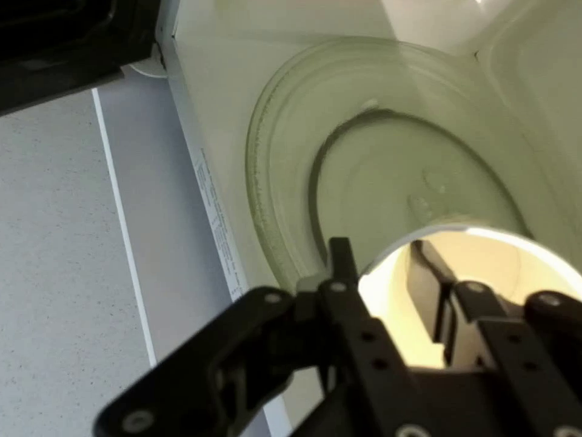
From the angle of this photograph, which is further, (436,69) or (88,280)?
(88,280)

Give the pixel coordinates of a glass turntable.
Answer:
(260, 142)

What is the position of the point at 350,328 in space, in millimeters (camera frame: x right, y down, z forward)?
(13, 25, 99)

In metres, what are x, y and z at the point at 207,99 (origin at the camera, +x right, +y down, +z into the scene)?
(-0.051, -0.072, 0.270)

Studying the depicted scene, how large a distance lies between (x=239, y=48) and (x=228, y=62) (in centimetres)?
1.5

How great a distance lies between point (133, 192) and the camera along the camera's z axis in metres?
0.278

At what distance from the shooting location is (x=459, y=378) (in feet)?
0.304

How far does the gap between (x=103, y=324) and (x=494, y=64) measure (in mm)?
654

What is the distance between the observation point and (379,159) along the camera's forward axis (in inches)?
11.82

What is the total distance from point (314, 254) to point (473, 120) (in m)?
0.196

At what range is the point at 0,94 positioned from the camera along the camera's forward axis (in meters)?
0.242

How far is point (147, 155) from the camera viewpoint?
0.957ft

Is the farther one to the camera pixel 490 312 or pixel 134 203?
pixel 134 203

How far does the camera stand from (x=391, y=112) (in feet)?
1.064

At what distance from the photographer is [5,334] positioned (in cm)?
65.9

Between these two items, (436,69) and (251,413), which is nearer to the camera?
(251,413)

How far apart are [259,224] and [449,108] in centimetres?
20.4

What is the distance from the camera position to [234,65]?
0.286 metres
